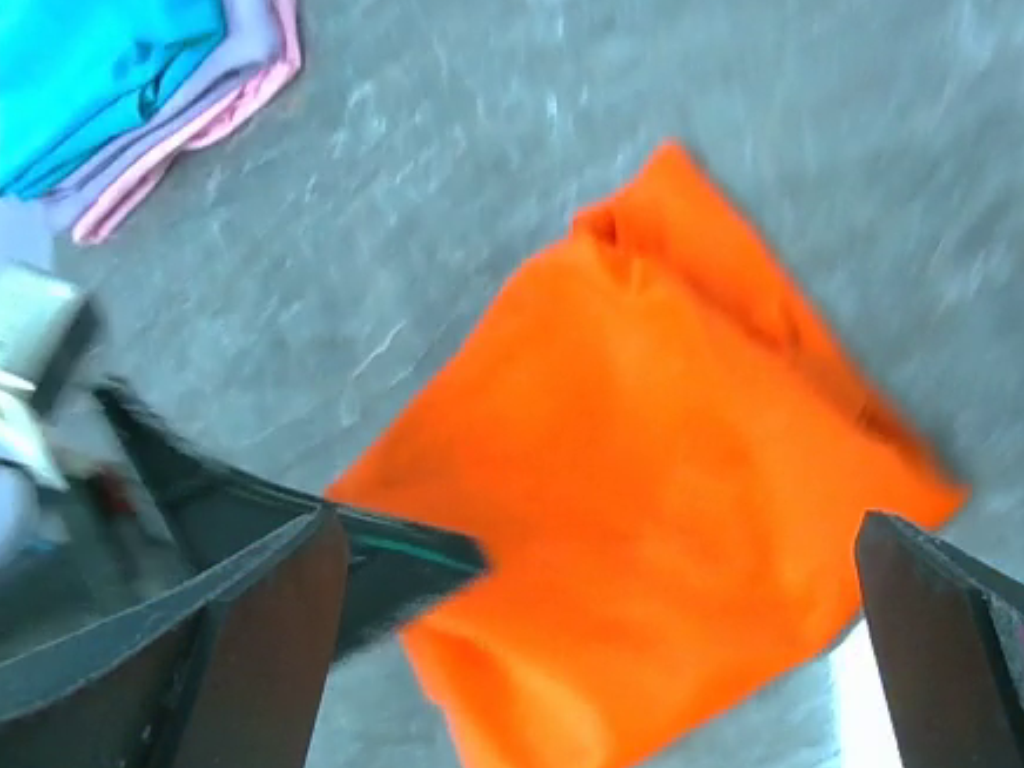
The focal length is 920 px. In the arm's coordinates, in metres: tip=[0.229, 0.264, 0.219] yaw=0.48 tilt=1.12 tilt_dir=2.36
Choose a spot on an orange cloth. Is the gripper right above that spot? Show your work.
Orange cloth: pixel (658, 445)
Spot straight below the gripper: (923, 551)
Offset right in the picture ≈ -0.092 m
Offset up in the picture ≈ 0.042 m
Picture right, in the arm's axes = (cos(yaw), sin(yaw)) = (cos(0.48), sin(0.48)) = (0.887, 0.462)
Picture up, in the arm's axes = (-sin(yaw), cos(yaw)) = (-0.462, 0.887)
Move = offset right · picture right + offset up · picture up = -0.092 · (0.887, 0.462) + 0.042 · (-0.462, 0.887) = (-0.101, -0.005) m
Target = tip + move = (0.229, 0.264) + (-0.101, -0.005) = (0.128, 0.259) m
Length of the move = √((-0.101)² + (-0.005)²) = 0.101 m
Lined up (within 0.02 m)? 0.101 ≥ 0.02, so no
